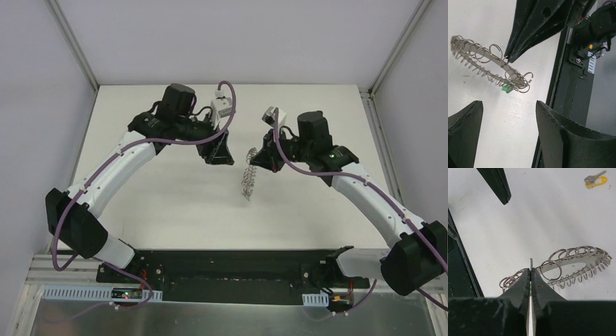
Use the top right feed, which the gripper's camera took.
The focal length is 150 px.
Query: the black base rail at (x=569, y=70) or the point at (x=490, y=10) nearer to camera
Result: point at (x=490, y=10)
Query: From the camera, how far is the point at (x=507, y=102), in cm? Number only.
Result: 39.8
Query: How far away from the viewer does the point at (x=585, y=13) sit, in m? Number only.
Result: 0.170
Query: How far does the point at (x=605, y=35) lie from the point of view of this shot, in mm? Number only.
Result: 438
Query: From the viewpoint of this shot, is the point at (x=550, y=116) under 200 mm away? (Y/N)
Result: Y
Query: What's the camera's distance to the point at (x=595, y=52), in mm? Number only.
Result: 552
